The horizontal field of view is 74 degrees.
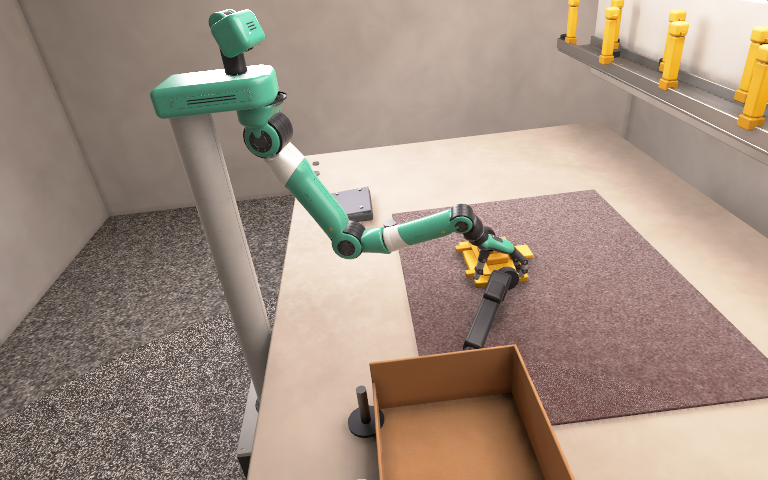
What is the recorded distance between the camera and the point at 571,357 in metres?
1.55

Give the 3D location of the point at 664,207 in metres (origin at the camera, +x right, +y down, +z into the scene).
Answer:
(1.261, -0.146, 2.279)

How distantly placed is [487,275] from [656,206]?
0.98 m

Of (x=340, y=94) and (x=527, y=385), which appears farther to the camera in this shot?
(x=340, y=94)

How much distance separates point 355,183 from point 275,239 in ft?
4.09

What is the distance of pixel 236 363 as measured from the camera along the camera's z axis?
2718 mm

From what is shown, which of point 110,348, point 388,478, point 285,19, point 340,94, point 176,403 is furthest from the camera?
point 340,94

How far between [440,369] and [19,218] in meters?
3.25

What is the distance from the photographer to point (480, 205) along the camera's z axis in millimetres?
2445

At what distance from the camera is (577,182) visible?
2.57 meters

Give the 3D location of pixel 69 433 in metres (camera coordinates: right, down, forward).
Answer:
(-1.499, 0.922, 2.416)

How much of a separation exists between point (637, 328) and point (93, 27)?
4.04 meters

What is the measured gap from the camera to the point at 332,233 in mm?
1592

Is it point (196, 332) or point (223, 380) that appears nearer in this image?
point (223, 380)

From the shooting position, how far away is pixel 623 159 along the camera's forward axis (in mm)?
2757

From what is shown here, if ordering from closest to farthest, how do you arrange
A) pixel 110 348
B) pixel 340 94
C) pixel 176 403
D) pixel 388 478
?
1. pixel 388 478
2. pixel 176 403
3. pixel 110 348
4. pixel 340 94

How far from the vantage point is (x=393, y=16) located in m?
3.82

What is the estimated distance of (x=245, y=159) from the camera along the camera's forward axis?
14.106ft

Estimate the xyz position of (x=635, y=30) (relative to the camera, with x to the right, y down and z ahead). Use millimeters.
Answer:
(1332, -1110, 2685)

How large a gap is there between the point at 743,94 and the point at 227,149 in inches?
140.04

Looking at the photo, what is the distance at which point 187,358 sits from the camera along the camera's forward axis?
2.79 metres

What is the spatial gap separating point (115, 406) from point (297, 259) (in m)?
1.27

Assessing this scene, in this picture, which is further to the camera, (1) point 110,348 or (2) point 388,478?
(1) point 110,348
